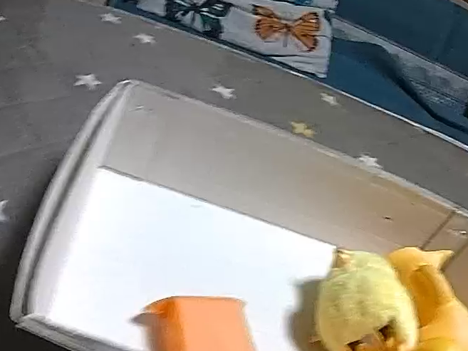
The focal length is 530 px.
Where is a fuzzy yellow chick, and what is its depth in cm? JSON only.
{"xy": [362, 297], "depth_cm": 27.8}
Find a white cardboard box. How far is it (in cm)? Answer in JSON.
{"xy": [173, 195], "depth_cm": 34.7}
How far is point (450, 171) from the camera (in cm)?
59.7
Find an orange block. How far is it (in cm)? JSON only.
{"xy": [209, 329], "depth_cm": 24.9}
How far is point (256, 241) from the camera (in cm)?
34.9
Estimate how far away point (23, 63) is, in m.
0.40
